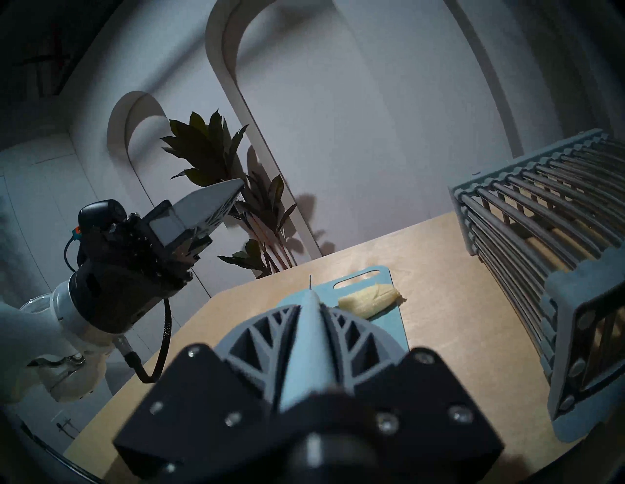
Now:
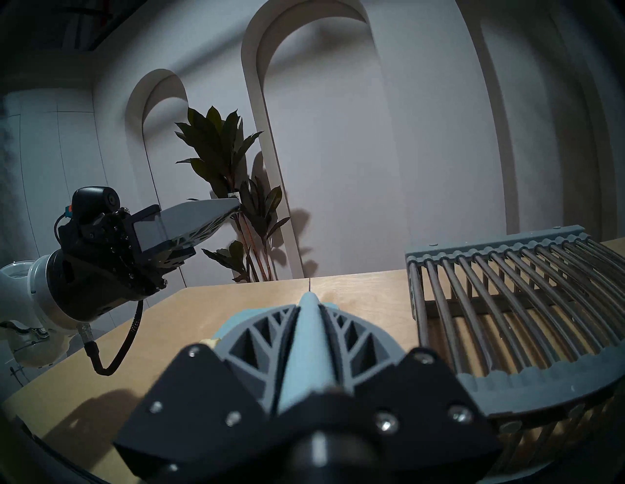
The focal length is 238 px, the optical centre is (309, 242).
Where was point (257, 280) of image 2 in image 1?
[280, 274]
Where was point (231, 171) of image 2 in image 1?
[228, 173]
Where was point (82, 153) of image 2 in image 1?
[76, 195]
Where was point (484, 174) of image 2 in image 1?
[480, 113]
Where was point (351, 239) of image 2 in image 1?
[362, 211]
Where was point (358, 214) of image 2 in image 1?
[363, 184]
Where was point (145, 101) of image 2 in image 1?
[124, 128]
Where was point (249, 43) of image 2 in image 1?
[213, 41]
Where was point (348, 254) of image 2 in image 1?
[362, 227]
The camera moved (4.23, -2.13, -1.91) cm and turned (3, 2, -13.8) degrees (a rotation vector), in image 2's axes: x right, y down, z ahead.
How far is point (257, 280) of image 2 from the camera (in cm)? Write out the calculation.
Same point in image 1: (280, 274)
Lens distortion: small
Without the rotation = (280, 274) rotated by (-3, -2, 13.8) degrees = (263, 278)
Shift in x = 263 - 257 = 6 px, too small to triangulate
Depth: about 159.4 cm
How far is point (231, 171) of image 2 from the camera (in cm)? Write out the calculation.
Same point in image 1: (228, 173)
Lens distortion: small
Without the rotation = (228, 173) rotated by (-3, -2, 13.8) degrees = (237, 167)
Shift in x = 237 - 231 = 6 px, too small to triangulate
Depth: about 141.9 cm
